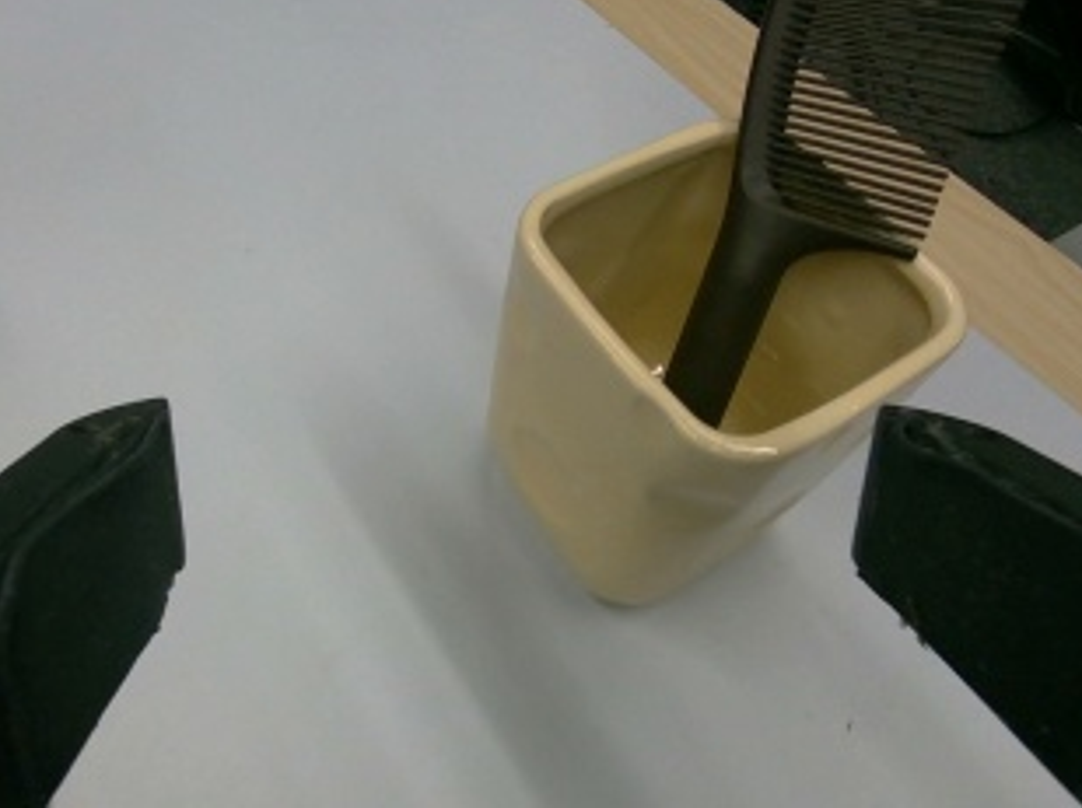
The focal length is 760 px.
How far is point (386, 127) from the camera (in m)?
0.35
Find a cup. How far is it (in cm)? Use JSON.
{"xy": [653, 487], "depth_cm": 16.6}
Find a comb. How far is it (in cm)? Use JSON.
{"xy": [880, 36], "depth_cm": 16.6}
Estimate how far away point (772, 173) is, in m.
0.18
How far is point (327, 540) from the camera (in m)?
0.25
